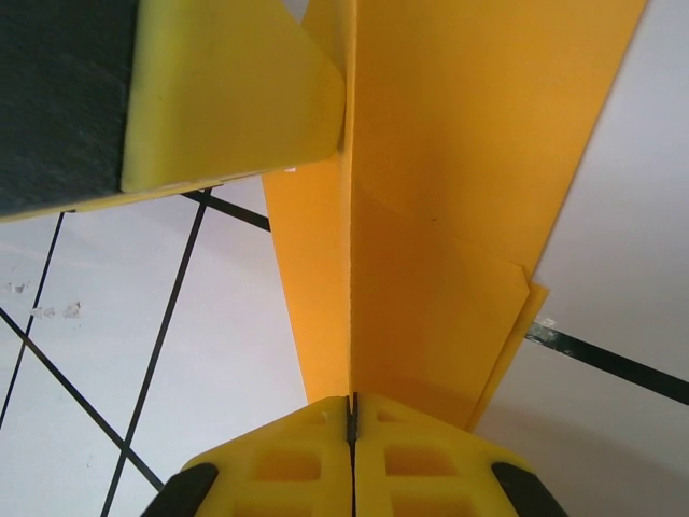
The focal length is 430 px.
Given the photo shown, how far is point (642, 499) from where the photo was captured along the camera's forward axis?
79 mm

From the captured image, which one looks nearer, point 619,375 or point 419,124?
point 619,375

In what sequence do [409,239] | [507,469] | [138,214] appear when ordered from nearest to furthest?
[507,469] → [409,239] → [138,214]

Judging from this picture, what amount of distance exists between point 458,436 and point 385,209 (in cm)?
5.7

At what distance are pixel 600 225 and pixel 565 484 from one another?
5.3 cm

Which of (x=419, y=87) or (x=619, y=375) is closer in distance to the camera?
(x=619, y=375)

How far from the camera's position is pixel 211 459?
6.5cm

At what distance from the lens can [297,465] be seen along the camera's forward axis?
0.07 meters

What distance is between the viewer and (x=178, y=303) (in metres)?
0.15

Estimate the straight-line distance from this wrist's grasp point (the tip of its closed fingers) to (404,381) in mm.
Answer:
17

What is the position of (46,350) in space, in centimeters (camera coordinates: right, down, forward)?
(-14.2, 4.2, 20.1)

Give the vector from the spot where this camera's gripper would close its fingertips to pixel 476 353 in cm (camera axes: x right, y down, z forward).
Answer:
(2.8, -1.4, 0.4)

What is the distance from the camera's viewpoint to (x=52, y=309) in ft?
0.67

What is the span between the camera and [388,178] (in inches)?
4.22

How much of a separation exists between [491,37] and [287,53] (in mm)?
59

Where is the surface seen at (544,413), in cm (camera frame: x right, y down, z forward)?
(4.2, 3.2, 8.9)

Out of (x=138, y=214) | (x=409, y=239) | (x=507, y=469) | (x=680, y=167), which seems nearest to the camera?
(x=507, y=469)

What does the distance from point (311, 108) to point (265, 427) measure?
56 millimetres

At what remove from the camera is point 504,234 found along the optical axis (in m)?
0.10

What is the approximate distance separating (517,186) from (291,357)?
0.251 feet

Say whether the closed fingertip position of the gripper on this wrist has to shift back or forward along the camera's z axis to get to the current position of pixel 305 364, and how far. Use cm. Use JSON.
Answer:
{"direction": "forward", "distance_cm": 2.9}

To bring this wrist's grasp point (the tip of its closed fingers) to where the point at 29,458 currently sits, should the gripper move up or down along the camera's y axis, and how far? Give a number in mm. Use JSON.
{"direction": "down", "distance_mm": 57}

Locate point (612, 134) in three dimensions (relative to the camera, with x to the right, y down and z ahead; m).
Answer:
(0.056, -0.027, 0.088)

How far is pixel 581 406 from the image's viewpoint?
3.36 inches

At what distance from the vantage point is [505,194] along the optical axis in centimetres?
9.6

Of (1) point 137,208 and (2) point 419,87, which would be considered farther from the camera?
(1) point 137,208

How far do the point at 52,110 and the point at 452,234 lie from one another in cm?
8.0
